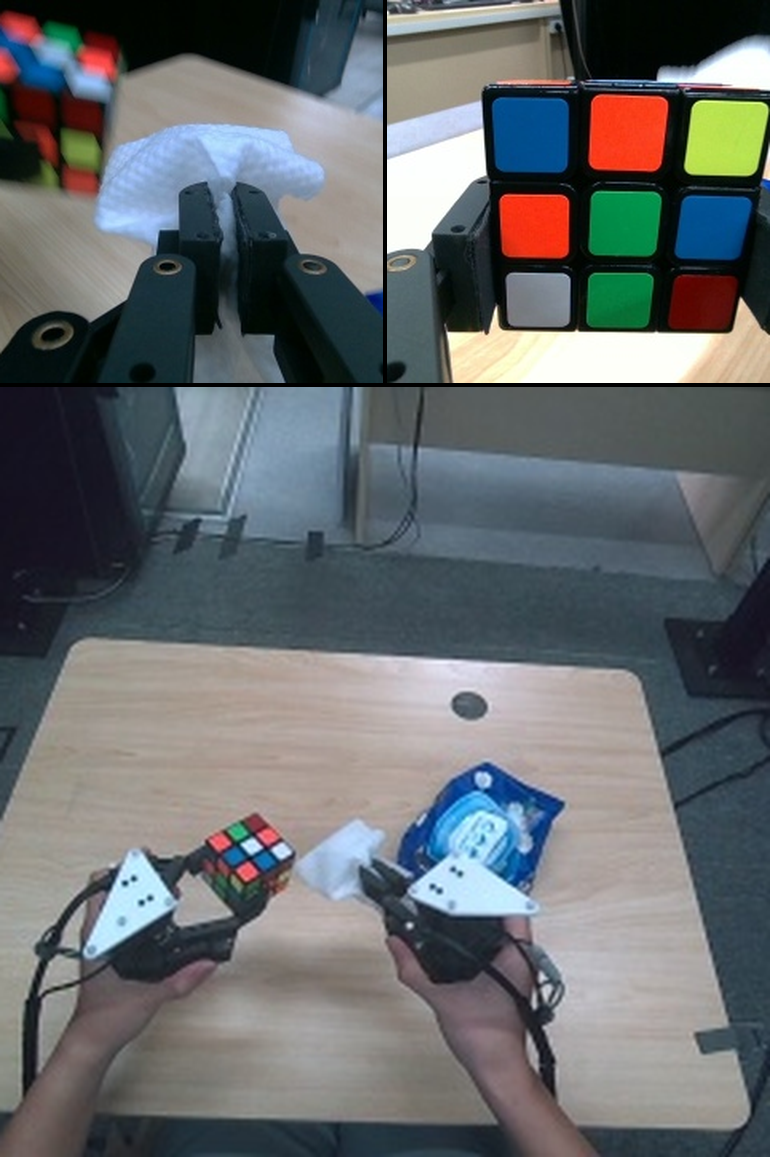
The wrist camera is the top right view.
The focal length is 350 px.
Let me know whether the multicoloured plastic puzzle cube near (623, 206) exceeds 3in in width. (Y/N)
N.
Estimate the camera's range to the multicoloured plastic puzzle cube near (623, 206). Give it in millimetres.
Approximately 81mm.
